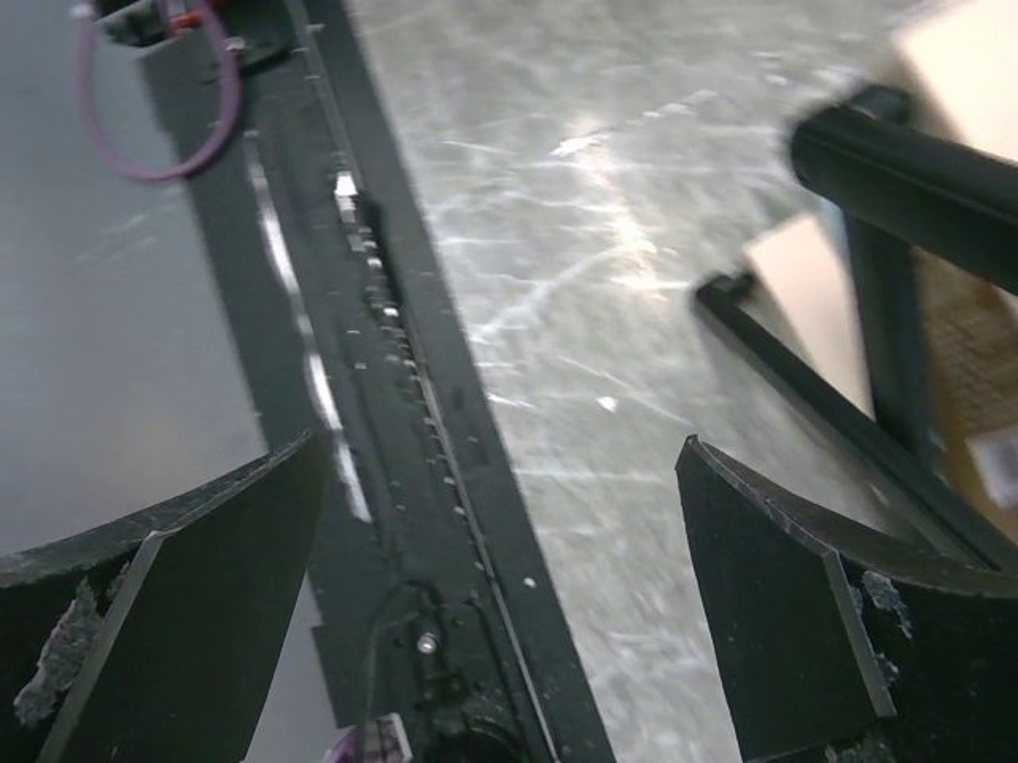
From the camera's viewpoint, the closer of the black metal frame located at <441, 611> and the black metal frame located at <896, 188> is the black metal frame located at <896, 188>.
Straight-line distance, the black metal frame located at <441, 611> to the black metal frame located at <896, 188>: 34 centimetres.
